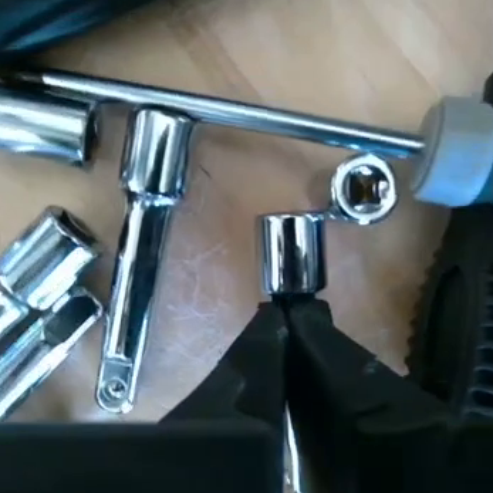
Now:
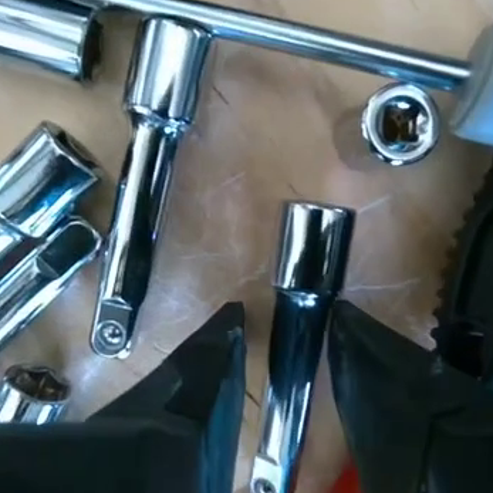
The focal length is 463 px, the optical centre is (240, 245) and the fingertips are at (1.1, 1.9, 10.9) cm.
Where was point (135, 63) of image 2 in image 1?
[129, 147]
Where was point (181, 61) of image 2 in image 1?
[168, 146]
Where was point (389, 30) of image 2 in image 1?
[351, 109]
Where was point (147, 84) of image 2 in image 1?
[139, 166]
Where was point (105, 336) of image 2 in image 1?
[110, 391]
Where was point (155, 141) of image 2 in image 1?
[148, 216]
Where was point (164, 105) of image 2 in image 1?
[155, 184]
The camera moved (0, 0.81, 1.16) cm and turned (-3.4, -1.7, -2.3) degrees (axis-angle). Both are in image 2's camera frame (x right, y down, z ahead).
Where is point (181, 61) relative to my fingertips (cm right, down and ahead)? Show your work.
Match in image 1: (168, 146)
Lens distortion: small
Corrected for the turn = (168, 146) rotated by (3.4, 1.7, 2.3) degrees = (186, 115)
Parallax in y = 115 − 61 = 54 px
Pixels from centre = 115 − 245 = -130 px
Depth = (focal length × move down − pixels from centre × move ahead) ÷ parallax = (463 × 0.81 − (-130) × 1.16) ÷ 54 = (375.03 − (-150.8)) ÷ 54 = 525.83 ÷ 54 = 9.7 cm
Right of the camera = (x − centre x) × depth ÷ focal length = (181 − 240) × 9.7 ÷ 463 = -1.2 cm
Down from the camera = (y − centre y) × depth ÷ focal length = (61 − 245) × 9.7 ÷ 463 = -3.9 cm
From the fingertips = (right, down, depth) − fingertips = (-1.2, -3.9, 9.7) − (1.1, 1.9, 10.9) = (-2.3, -5.8, -1.2) cm
Between the fingers? no
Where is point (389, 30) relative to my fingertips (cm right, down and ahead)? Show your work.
Match in image 1: (351, 109)
Lens distortion: small
Corrected for the turn = (351, 109) rotated by (3.4, 1.7, 2.3) degrees = (374, 82)
Parallax in y = 82 − 30 = 52 px
Pixels from centre = 82 − 245 = -163 px
Depth = (focal length × move down − pixels from centre × move ahead) ÷ parallax = (463 × 0.81 − (-163) × 1.16) ÷ 52 = (375.03 − (-189.08)) ÷ 52 = 564.11 ÷ 52 = 10.8 cm
Right of the camera = (x − centre x) × depth ÷ focal length = (389 − 240) × 10.8 ÷ 463 = 3.5 cm
Down from the camera = (y − centre y) × depth ÷ focal length = (30 − 245) × 10.8 ÷ 463 = -5.0 cm
From the fingertips = (right, down, depth) − fingertips = (3.5, -5.0, 10.8) − (1.1, 1.9, 10.9) = (2.4, -6.9, -0.1) cm
Between the fingers? no
